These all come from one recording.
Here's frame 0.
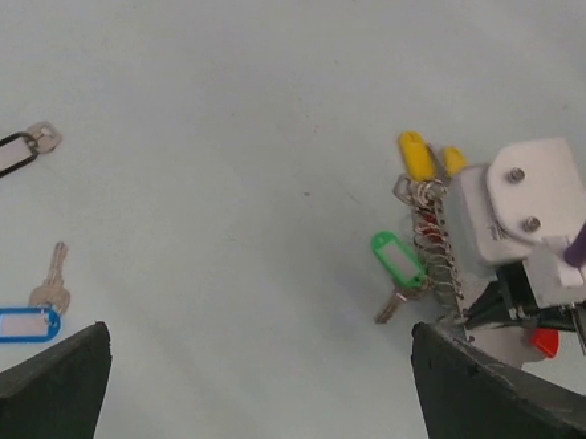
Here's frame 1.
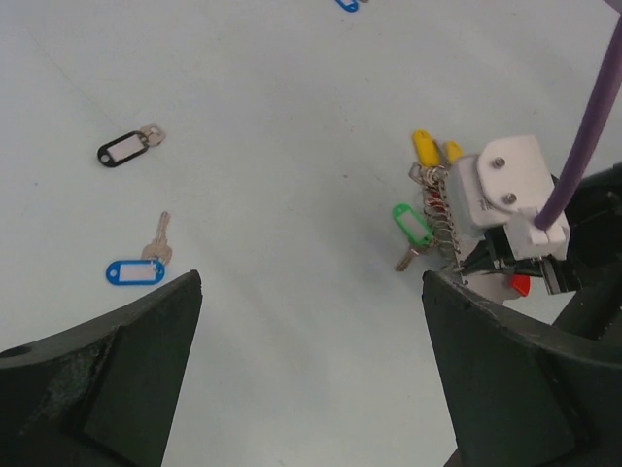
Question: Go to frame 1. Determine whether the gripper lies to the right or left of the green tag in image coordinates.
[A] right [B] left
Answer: B

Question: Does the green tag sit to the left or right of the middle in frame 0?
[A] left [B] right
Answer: B

